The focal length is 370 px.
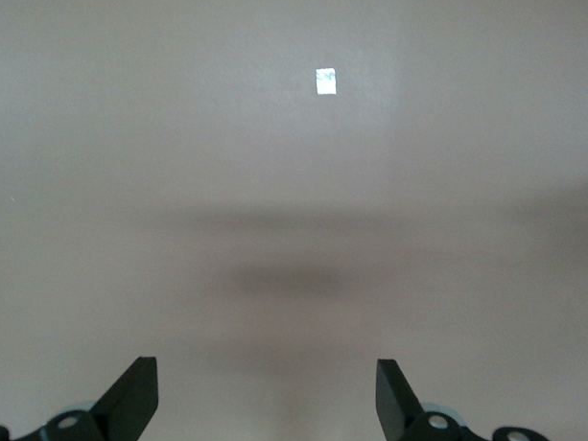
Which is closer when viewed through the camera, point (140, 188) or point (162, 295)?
point (140, 188)

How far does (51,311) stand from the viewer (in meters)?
0.573

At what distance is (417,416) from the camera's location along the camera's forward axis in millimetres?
111

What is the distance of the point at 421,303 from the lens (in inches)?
21.79

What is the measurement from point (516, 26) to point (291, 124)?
1.008 feet

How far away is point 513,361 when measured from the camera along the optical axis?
0.571 m

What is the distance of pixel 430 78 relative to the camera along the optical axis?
484 mm

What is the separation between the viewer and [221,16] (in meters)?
0.474

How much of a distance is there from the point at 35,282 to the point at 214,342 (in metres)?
0.289

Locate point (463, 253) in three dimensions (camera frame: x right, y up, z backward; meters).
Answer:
(0.245, -0.048, -0.535)

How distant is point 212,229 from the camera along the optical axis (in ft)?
1.760

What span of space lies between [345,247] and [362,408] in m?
0.275

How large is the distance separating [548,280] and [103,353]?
0.691m

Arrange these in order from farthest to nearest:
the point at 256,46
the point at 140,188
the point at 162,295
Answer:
the point at 162,295, the point at 140,188, the point at 256,46

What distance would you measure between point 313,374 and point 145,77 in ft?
1.639

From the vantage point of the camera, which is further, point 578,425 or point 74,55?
point 578,425

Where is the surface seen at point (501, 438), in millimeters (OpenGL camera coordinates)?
(54, -57, -96)

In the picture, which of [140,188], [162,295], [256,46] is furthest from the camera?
[162,295]

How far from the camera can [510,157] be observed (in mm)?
503

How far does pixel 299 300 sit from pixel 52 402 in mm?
454

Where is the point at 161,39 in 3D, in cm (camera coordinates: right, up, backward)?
(-17.2, 23.5, -48.1)

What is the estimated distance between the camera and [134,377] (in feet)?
0.426

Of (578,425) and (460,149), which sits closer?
(460,149)
